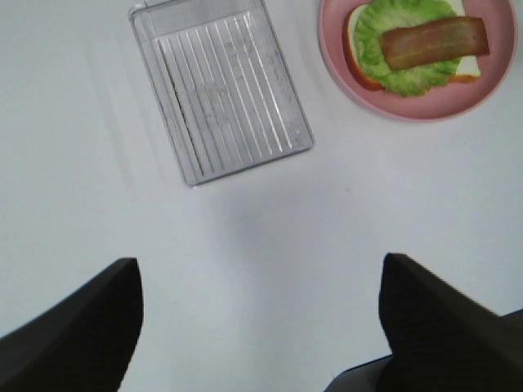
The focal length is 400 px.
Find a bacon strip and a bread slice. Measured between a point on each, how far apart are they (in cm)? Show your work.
Bacon strip: pixel (447, 38), depth ≈ 41.8 cm
Bread slice: pixel (467, 73), depth ≈ 42.6 cm
Gap across the image ≈ 4.2 cm
Depth gap = 42.6 - 41.8 = 0.8 cm
Total distance = √(gap across the image² + depth gap²) = √(4.2² + 0.8²) = 4.3 cm
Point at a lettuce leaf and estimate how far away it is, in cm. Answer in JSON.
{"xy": [384, 15], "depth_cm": 42.8}
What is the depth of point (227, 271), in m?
0.42
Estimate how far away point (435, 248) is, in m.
0.43
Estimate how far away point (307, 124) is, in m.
0.44
